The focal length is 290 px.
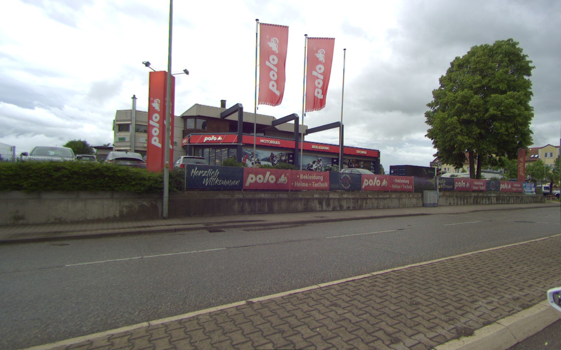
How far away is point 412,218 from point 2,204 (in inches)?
583

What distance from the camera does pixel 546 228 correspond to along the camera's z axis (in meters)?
9.74

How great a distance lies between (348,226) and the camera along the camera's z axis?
9.95 m

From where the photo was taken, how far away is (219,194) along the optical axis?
1232 cm

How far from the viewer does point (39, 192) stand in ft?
30.2

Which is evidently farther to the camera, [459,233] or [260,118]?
[260,118]

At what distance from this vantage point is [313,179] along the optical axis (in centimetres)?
1506

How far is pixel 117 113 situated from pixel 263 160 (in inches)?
668

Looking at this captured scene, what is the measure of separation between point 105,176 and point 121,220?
1.60m

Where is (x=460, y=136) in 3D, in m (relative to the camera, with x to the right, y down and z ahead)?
(19.42, -4.26, 31.31)

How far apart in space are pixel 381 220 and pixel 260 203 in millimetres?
5355

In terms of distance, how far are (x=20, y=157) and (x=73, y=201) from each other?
6.38 ft

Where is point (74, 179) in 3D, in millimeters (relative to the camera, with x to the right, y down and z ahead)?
(-6918, 65, 9553)

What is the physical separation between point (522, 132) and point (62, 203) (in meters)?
40.9

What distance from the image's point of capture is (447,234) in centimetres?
831

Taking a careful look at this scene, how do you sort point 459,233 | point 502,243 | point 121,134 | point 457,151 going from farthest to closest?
point 457,151, point 121,134, point 459,233, point 502,243

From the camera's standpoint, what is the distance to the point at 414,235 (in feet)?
26.7

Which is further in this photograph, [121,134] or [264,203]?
[121,134]

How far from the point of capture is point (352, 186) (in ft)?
54.2

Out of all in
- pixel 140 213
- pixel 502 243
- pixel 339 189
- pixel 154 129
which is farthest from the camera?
pixel 339 189

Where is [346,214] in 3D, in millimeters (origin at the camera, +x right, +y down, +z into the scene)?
(3022, 1674, 13506)

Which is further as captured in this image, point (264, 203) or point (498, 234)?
point (264, 203)

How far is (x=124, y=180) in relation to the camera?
10.4 metres
